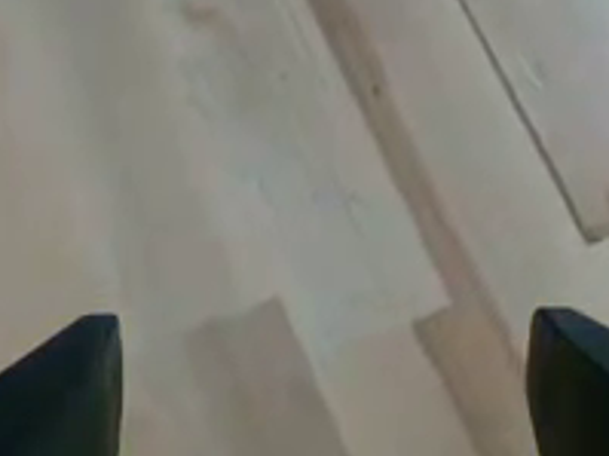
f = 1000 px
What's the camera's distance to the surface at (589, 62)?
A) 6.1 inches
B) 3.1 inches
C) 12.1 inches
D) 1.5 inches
C
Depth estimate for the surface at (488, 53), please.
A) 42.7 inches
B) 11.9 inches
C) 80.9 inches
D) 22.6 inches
B
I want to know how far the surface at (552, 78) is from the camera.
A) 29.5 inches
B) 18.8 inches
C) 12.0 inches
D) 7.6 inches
C
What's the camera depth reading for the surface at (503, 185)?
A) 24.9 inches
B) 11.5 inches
B
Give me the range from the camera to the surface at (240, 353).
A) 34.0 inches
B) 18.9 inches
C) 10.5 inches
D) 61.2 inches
C
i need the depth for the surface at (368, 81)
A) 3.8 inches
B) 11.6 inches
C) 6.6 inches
B
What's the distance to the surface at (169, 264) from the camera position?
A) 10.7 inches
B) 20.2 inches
A
